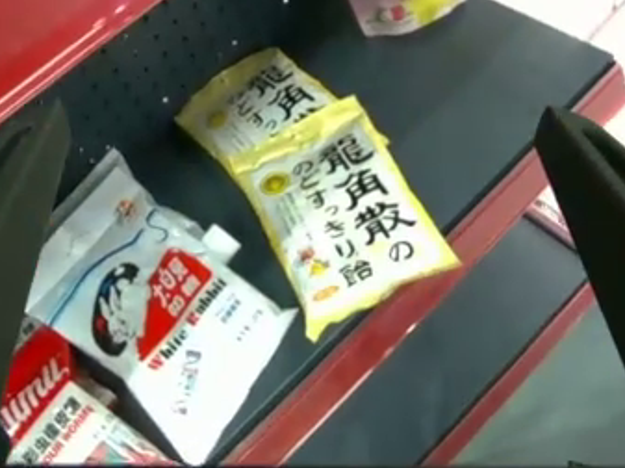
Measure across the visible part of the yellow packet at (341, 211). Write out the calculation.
Physical size ≈ 12.4 cm
Edges: (272, 247), (402, 180)
Size in the image = √((402 − 272)² + (247 − 180)²) = 146 px
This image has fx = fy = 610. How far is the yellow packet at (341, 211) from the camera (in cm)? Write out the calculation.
Depth = focal length × physical size ÷ size in the image = 610 × 12.4 ÷ 146 = 51.8 cm
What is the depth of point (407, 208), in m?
0.503
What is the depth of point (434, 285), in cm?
51.6
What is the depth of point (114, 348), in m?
0.480
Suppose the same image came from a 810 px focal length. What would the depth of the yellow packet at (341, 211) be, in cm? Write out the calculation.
Depth = focal length × physical size ÷ size in the image = 810 × 12.4 ÷ 146 = 68.8 cm
